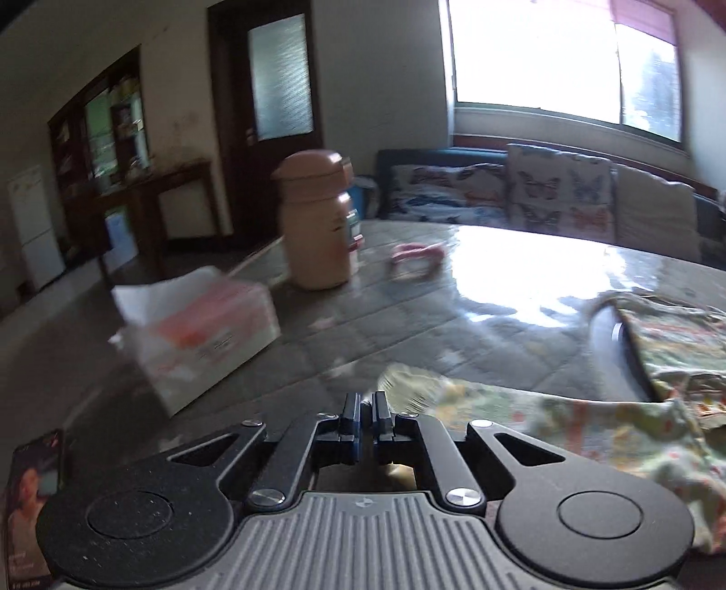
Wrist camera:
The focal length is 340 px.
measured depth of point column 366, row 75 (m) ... 1.61
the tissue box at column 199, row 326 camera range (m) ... 0.23
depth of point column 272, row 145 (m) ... 2.21
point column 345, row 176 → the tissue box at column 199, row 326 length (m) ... 0.22
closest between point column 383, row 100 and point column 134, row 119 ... point column 383, row 100
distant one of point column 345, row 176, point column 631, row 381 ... point column 345, row 176
